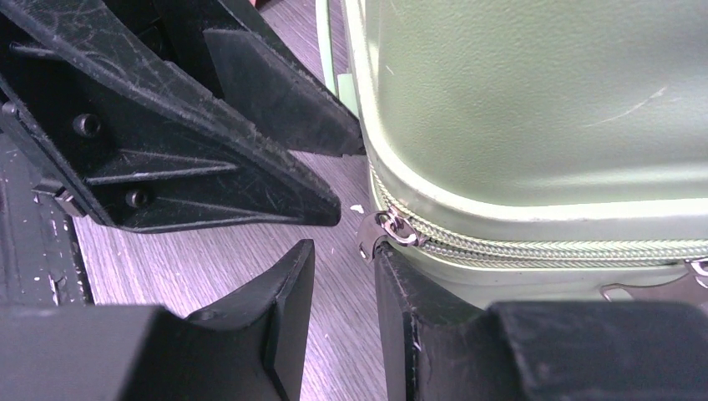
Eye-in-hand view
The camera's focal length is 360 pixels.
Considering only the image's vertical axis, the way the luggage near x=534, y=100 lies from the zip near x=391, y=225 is up.
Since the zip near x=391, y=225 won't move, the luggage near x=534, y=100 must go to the left in the image to meet it.
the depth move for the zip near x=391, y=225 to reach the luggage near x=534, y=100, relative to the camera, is closer
